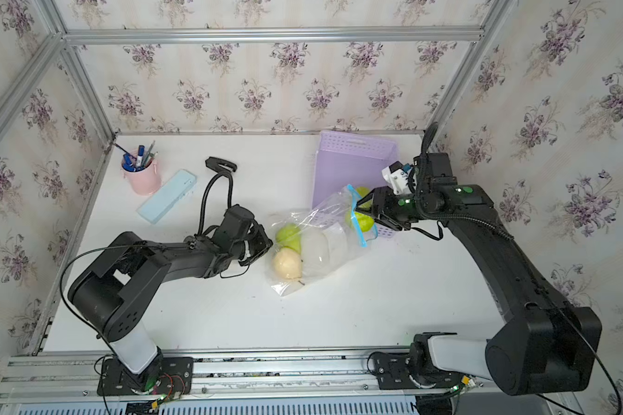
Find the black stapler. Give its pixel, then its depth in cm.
(214, 164), 111.7 cm
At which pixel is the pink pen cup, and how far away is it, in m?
(147, 180), 1.028 m
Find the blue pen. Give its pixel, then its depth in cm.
(141, 148), 101.7 cm
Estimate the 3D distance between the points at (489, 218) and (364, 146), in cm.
63.2
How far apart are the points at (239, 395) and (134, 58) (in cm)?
94.3
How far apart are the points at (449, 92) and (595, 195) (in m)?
0.536
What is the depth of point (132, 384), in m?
0.675
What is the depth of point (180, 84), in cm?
111.8
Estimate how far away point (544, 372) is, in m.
0.410
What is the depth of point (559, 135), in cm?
77.4
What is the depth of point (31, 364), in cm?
77.4
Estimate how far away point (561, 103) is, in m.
0.771
